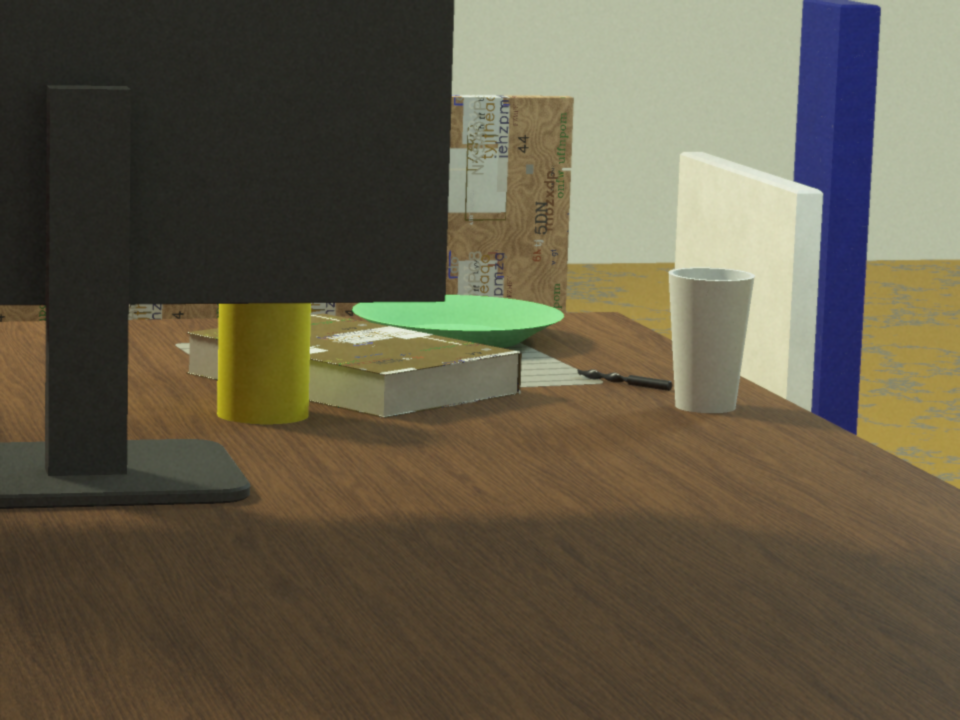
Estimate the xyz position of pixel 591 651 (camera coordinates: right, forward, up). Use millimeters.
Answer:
(64, 1645, -168)

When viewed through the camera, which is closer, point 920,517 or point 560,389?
point 920,517

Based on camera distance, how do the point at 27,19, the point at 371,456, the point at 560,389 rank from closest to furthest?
the point at 27,19 < the point at 371,456 < the point at 560,389

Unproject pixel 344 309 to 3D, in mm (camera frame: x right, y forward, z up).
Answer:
(-140, 2951, 52)

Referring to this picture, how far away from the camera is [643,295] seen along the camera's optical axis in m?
6.79

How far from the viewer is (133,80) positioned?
198.4cm

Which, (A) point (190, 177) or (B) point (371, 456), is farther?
(B) point (371, 456)

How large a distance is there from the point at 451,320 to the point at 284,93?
0.71 metres

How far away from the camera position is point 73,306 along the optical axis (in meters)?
1.98

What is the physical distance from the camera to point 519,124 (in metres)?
2.97

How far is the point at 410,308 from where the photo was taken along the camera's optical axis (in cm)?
270.4

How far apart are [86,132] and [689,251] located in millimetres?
2204

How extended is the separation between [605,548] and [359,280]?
11.72 inches

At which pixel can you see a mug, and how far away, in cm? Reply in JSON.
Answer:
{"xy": [264, 362], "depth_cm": 222.9}

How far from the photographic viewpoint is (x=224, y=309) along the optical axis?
2.24m

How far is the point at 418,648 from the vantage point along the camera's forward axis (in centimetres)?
163.9

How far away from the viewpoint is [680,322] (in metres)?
2.33

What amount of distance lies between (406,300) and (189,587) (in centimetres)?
37.7
